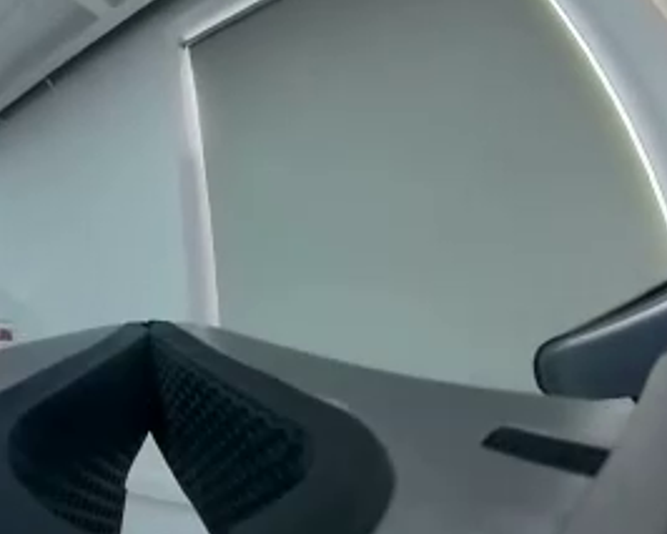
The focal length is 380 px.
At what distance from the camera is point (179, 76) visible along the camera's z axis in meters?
1.520

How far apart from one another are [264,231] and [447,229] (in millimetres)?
636

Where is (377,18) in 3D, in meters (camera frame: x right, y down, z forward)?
(0.255, -0.955, 1.408)

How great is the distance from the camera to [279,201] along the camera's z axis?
1.464 m

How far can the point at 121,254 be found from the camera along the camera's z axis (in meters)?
1.438

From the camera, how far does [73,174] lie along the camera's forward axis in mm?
1576

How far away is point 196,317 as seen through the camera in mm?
1354

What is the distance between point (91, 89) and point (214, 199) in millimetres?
1042

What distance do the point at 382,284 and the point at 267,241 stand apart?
0.439 meters

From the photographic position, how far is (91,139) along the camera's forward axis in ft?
5.144

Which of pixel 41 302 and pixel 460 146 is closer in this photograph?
pixel 460 146

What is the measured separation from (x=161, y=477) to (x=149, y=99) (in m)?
1.517

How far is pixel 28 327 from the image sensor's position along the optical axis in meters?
1.567

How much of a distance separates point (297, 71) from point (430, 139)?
60.7cm

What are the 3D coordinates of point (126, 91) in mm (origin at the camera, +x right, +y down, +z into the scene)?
(-971, -852, 1535)

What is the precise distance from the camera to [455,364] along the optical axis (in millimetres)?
1284

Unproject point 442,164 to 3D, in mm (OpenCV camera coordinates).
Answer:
(374, -320, 1330)

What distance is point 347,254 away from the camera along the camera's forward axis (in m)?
1.387

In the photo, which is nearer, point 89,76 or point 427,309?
point 427,309

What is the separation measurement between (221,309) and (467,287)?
85.4 cm

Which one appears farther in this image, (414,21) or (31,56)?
(31,56)
